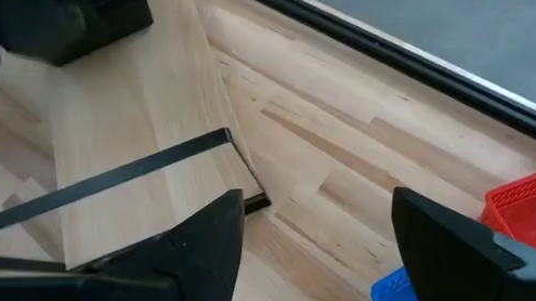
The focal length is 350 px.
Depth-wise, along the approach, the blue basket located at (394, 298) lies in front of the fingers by 0.162 meters.
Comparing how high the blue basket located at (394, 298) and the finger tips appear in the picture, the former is lower.
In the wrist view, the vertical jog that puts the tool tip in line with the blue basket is 0.198 meters down.
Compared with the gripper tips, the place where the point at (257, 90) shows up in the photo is higher.
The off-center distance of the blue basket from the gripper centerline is 0.087 meters right.
